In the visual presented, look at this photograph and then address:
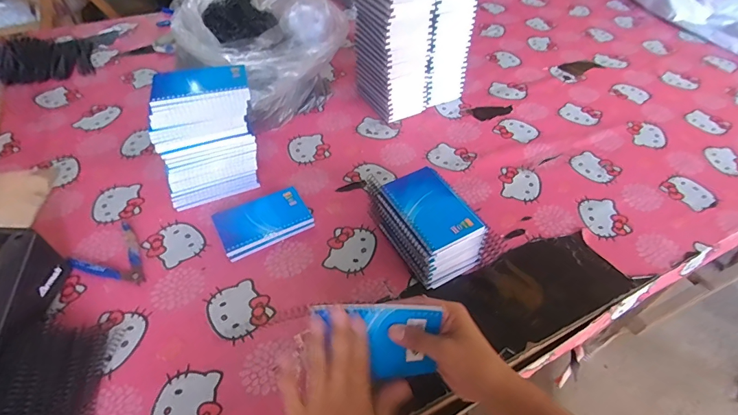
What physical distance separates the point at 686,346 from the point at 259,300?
5.411 ft

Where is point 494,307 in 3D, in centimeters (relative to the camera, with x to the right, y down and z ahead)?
(17.0, 13.5, 54.2)

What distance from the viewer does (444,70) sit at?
815 mm

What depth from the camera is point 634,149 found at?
2.535ft

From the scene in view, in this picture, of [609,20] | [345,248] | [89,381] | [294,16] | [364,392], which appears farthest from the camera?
[609,20]

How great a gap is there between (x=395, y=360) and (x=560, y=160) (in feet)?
1.713

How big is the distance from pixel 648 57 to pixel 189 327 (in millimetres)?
1215

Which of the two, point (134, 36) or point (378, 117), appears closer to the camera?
point (378, 117)

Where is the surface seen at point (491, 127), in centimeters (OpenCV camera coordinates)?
(25.1, -16.3, 82.1)

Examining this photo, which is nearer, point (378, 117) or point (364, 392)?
point (364, 392)

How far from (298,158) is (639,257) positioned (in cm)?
58.1

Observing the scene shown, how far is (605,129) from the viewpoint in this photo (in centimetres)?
82.0

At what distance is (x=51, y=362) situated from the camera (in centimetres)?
48.3

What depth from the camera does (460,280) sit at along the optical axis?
57.1 cm

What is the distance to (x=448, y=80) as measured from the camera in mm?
842

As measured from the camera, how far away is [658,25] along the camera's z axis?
120.8cm

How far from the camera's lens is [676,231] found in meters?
0.637

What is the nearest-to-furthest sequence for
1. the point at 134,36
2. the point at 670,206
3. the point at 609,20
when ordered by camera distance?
the point at 670,206 < the point at 134,36 < the point at 609,20

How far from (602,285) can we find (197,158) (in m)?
0.630

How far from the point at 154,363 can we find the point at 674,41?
1456mm

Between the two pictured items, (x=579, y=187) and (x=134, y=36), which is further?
(x=134, y=36)

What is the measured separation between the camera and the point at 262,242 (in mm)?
601

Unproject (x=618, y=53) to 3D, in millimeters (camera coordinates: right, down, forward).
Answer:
(671, -415, 1070)
